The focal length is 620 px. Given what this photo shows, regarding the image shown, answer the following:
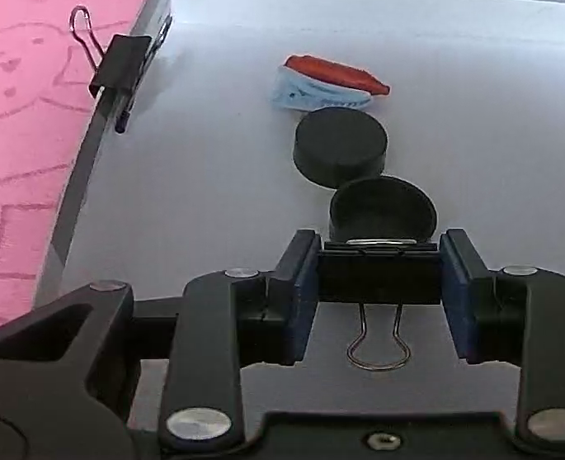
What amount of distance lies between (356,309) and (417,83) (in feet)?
0.396

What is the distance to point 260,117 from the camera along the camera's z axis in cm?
23.7

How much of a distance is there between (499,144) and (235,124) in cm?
10.5

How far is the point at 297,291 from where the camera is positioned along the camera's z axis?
0.109 m

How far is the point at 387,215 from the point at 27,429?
14.9cm

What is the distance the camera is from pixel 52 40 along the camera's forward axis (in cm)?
28.1

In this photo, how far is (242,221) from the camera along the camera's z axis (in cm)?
20.2

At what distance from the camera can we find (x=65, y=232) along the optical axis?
0.524ft

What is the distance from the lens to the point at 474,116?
0.805 feet

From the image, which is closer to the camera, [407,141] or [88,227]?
[88,227]

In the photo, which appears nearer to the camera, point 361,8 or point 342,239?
point 342,239

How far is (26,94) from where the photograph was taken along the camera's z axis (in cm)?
24.9

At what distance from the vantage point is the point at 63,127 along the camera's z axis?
235 mm

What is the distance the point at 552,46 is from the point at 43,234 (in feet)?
0.837

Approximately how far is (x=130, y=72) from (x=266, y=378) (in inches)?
4.43

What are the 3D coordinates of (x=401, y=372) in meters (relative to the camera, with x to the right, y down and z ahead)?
(0.032, 0.041, 0.168)

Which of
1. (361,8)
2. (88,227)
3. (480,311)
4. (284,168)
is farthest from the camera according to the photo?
(361,8)

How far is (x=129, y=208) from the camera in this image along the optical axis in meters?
0.200

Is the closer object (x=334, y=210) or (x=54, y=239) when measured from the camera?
(x=54, y=239)

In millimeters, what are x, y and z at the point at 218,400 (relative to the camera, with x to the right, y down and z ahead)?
(-8, 20, 71)

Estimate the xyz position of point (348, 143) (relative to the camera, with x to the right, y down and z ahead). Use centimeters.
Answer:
(2.3, -3.1, 21.6)

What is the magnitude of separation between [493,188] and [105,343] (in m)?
0.171

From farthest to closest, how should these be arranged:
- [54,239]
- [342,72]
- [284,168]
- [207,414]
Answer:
[342,72], [284,168], [54,239], [207,414]
